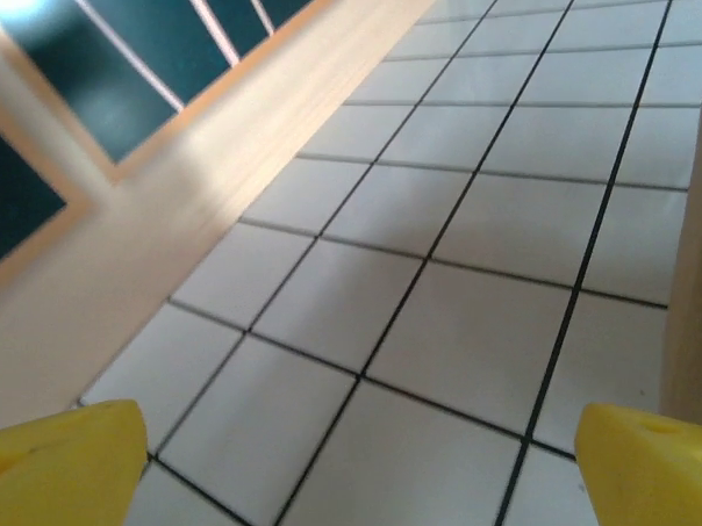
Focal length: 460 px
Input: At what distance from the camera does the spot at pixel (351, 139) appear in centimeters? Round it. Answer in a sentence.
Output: It's roughly 47 centimetres from the lens.
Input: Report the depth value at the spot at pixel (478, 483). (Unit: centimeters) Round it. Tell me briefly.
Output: 22 centimetres from the camera.
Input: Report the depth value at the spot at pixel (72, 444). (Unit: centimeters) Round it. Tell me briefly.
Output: Maybe 7 centimetres.
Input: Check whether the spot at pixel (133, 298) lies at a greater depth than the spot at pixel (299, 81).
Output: no
